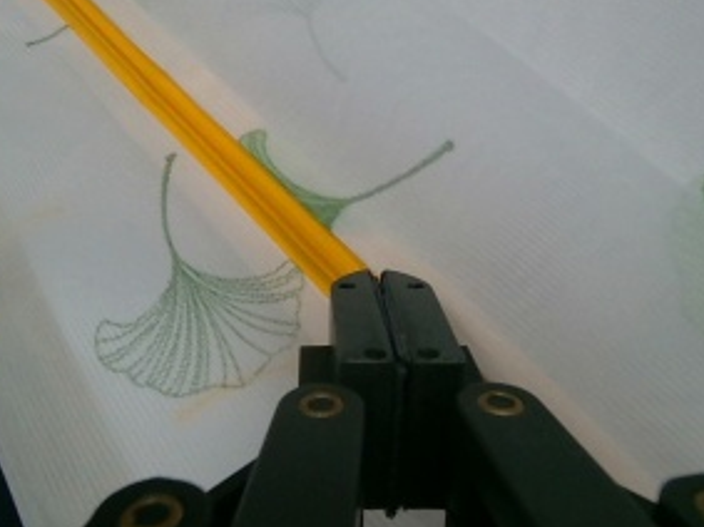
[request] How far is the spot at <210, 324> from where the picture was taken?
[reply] 0.133 m.
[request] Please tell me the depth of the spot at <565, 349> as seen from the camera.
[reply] 0.124 m.
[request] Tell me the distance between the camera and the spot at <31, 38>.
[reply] 0.179 m.
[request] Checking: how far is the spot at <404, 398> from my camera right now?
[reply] 0.080 m.
